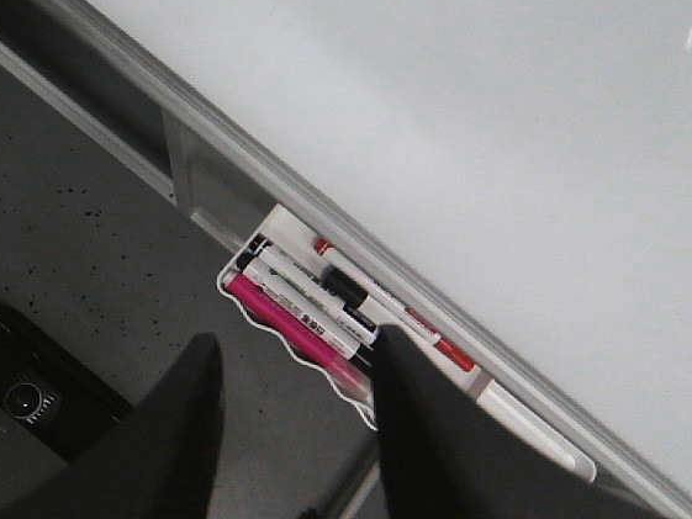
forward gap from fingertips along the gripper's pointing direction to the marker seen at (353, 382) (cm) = 26.4
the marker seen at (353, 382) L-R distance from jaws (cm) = right by 4.0
